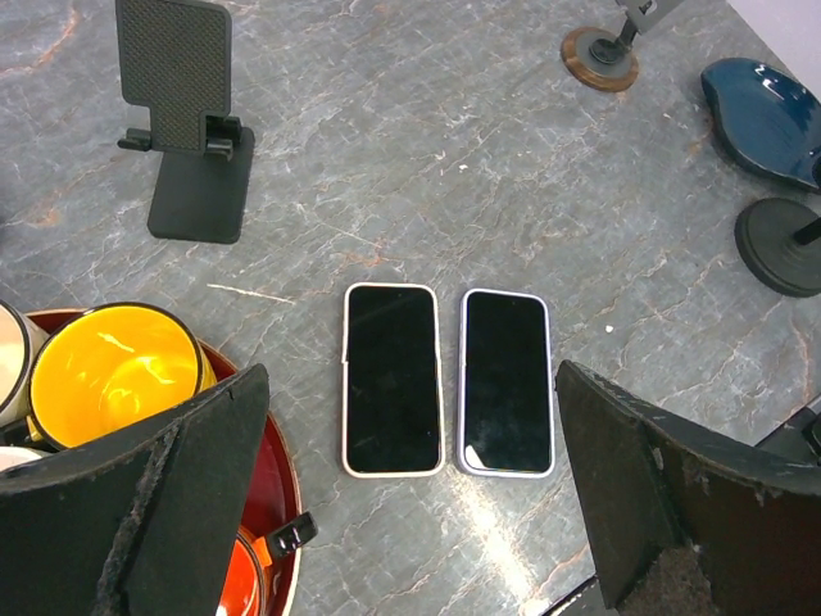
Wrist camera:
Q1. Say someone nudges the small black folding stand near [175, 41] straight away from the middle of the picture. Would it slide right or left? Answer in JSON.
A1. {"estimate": "left"}

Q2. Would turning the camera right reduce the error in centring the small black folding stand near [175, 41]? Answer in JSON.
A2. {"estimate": "no"}

